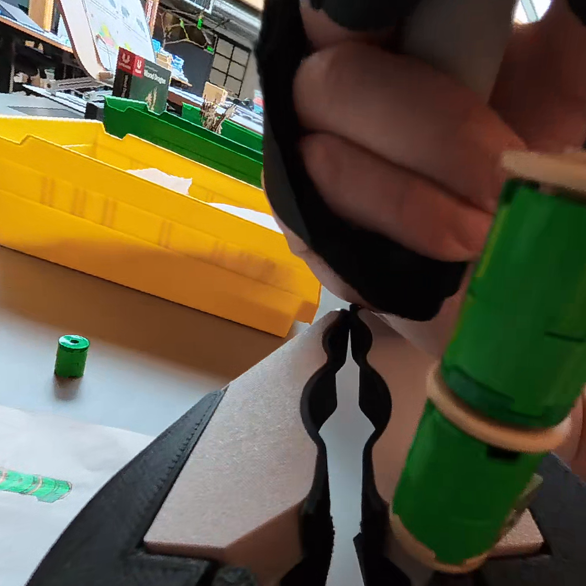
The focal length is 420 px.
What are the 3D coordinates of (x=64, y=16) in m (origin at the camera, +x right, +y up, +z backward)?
(-0.469, 0.572, -1.067)

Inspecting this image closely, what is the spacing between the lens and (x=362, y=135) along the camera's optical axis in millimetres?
88

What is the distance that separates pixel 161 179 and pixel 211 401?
0.420 m

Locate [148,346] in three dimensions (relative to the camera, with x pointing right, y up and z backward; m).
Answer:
(-0.108, -0.045, -0.342)

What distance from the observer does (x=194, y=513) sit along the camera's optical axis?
2.67 inches

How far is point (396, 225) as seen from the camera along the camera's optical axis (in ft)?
0.302

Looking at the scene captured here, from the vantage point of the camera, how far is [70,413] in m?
0.252

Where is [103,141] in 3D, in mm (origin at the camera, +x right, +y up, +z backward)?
(-216, 172, -565)

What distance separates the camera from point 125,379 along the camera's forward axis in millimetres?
296

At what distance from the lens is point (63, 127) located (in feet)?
1.613

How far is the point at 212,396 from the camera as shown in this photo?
97 mm

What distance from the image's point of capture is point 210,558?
61 mm

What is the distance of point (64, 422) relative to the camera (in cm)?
24.4

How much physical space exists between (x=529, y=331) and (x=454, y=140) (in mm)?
56
